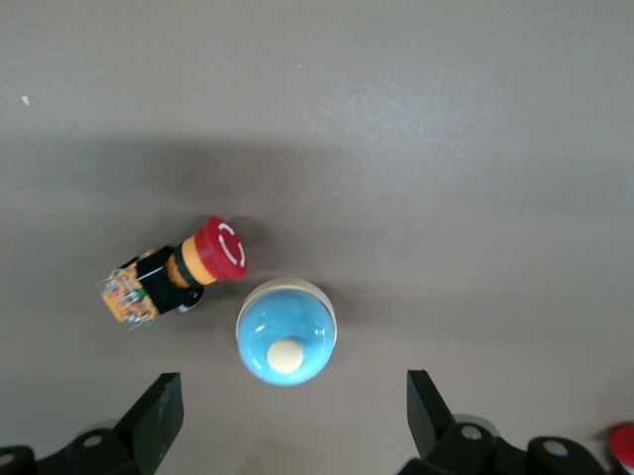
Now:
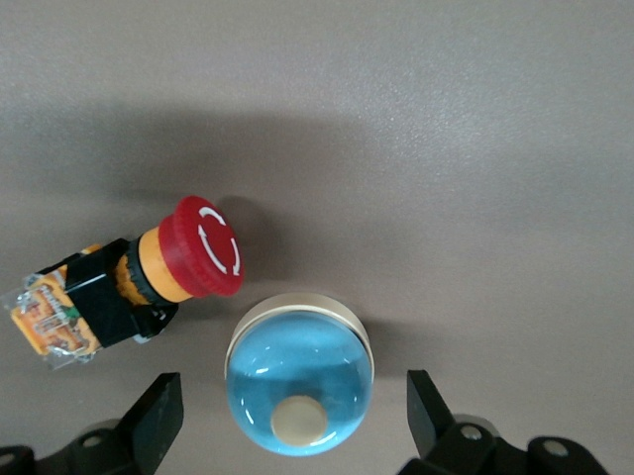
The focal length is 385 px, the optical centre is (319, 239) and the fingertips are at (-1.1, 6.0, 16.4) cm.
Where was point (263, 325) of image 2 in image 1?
[262, 299]
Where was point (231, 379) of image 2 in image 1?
[240, 334]
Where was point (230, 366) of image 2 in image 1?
[240, 326]
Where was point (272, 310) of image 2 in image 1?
[267, 288]
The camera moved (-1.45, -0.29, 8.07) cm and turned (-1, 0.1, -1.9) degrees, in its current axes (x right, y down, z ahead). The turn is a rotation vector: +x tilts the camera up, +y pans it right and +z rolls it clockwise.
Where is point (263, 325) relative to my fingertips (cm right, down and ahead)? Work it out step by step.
Same point in image 1: (262, 299)
Lens distortion: small
Corrected for the turn = (262, 299) rotated by (1, -0.1, 1.9) degrees = (260, 290)
Parallax in y = 290 - 325 = -35 px
Pixels from centre = 290 - 239 = 51 px
Depth = (focal length · move down - pixels from centre · move ahead) / parallax = (385 · (-0.29) - 51 · 8.07) / (-35) = (-111.65 - 411.57) / (-35) = -523.22 / (-35) = 14.9 cm
Right of the camera = (x - centre x) · depth / focal length = (263 - 319) · 14.9 / 385 = -2.2 cm
Down from the camera = (y - centre y) · depth / focal length = (325 - 239) · 14.9 / 385 = 3.3 cm
Offset = (right, down, depth) - fingertips = (-2.2, 3.3, 14.9) - (-1.1, 6.0, 16.4) = (-1.1, -2.7, -1.5) cm
If I closed now, would that point be between the fingertips? no
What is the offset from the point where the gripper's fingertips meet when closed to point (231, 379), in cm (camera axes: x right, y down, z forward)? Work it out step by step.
Same point in image 1: (240, 334)
Lens distortion: small
Corrected for the turn = (240, 334) rotated by (1, -0.1, 1.9) degrees = (237, 324)
Parallax in y = 324 - 379 = -55 px
Pixels from centre = 324 - 239 = 85 px
Depth = (focal length · move down - pixels from centre · move ahead) / parallax = (385 · (-0.29) - 85 · 8.07) / (-55) = (-111.65 - 685.95) / (-55) = -797.6 / (-55) = 14.5 cm
Right of the camera = (x - centre x) · depth / focal length = (231 - 319) · 14.5 / 385 = -3.3 cm
Down from the camera = (y - centre y) · depth / focal length = (379 - 239) · 14.5 / 385 = 5.3 cm
Offset = (right, down, depth) - fingertips = (-3.3, 5.3, 14.5) - (-1.1, 6.0, 16.4) = (-2.2, -0.7, -1.9) cm
If I closed now, would that point be between the fingertips? maybe
